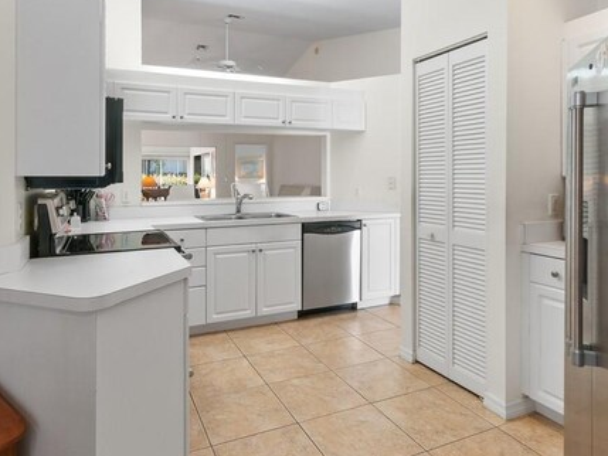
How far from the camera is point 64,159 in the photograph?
6.15 ft

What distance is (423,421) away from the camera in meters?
2.48

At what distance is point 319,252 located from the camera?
14.4ft

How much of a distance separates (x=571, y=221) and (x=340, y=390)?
1783 millimetres

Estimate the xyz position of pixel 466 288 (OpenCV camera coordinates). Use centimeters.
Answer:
(92, 34, 278)

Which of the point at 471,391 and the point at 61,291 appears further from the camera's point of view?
the point at 471,391

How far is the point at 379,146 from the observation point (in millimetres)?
4897

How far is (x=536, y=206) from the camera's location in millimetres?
2534

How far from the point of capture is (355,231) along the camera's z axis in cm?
453

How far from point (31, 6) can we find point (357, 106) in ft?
11.4

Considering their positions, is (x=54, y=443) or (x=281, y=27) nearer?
(x=54, y=443)

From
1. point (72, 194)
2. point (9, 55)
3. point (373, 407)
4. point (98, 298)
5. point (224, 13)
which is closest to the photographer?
point (98, 298)

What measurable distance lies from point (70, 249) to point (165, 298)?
0.86 m

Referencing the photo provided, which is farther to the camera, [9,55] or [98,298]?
[9,55]

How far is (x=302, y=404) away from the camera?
105 inches

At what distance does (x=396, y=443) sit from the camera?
2257 mm

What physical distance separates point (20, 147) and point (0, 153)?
10cm

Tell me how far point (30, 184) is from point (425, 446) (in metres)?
2.13

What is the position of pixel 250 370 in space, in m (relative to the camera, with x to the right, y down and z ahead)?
(-0.36, 0.94, 3.17)

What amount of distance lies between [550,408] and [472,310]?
0.61m

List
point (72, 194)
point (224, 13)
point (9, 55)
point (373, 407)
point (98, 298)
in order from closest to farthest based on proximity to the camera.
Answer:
point (98, 298) < point (9, 55) < point (373, 407) < point (72, 194) < point (224, 13)

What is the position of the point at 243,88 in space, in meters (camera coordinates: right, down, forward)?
(-0.54, -1.23, 4.36)

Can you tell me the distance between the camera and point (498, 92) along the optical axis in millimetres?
2473
